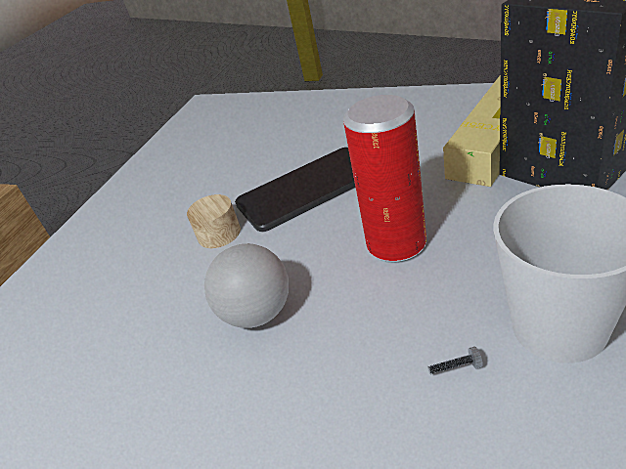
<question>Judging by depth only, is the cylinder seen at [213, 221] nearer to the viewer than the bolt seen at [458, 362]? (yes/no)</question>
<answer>no</answer>
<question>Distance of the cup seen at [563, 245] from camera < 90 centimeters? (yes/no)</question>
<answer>yes</answer>
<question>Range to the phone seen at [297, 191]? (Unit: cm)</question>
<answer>roughly 57.6 centimeters</answer>
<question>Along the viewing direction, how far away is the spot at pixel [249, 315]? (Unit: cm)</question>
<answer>roughly 41.3 centimeters</answer>
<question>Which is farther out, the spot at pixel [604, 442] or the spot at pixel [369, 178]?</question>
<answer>the spot at pixel [369, 178]</answer>
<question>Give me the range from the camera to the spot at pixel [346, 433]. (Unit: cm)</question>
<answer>roughly 35.9 centimeters</answer>
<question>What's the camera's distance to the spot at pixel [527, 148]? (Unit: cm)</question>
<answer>roughly 49.8 centimeters</answer>
